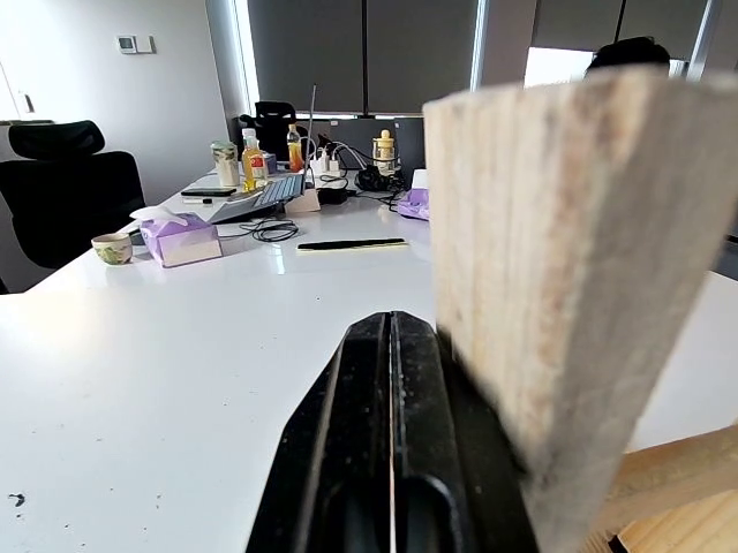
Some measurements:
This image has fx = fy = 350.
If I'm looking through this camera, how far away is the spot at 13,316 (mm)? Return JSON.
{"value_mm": 440}
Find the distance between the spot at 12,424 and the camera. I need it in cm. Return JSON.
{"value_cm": 28.2}
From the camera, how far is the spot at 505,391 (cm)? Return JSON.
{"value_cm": 6.1}
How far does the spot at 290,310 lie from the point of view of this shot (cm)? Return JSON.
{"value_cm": 46.1}
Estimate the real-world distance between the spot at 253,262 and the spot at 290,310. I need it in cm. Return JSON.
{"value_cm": 20.6}
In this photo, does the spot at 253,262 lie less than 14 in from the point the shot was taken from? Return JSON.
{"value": false}
